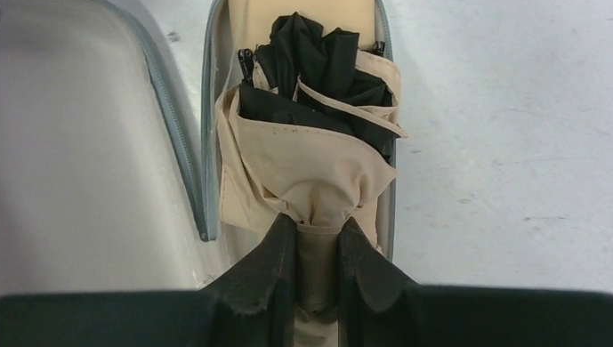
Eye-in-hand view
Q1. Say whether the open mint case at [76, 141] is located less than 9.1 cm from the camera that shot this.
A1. no

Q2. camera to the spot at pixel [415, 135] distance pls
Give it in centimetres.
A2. 18.0 cm

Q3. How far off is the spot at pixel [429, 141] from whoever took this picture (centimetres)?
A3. 18.1 cm

